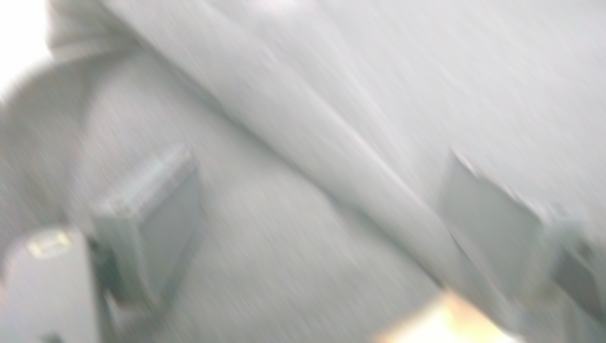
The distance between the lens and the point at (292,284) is 9.7 centimetres.
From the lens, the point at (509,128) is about 13.7 centimetres away.
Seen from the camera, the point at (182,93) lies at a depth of 13.7 centimetres.
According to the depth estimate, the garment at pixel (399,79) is 14.8 centimetres from the camera.
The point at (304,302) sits 9.5 centimetres from the camera.
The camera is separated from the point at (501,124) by 13.8 centimetres.
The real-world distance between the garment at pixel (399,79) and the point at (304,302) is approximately 10.9 centimetres.
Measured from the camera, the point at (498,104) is 14.4 centimetres away.
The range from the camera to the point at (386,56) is 15.2 centimetres.
